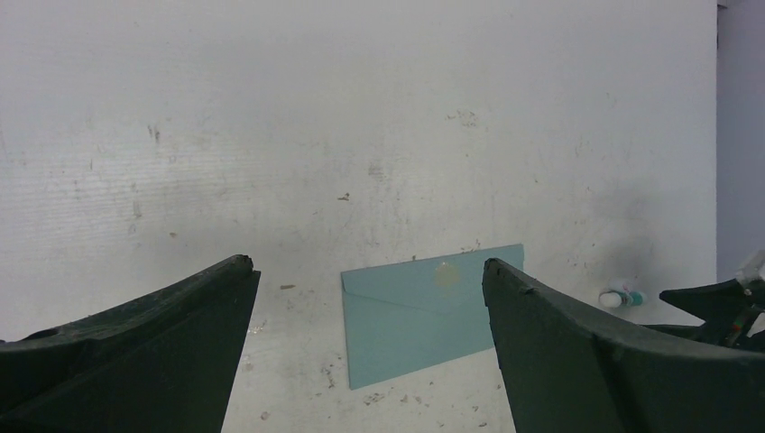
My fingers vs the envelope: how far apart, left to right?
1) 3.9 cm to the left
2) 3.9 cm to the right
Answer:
2
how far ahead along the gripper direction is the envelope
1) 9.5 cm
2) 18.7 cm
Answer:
1
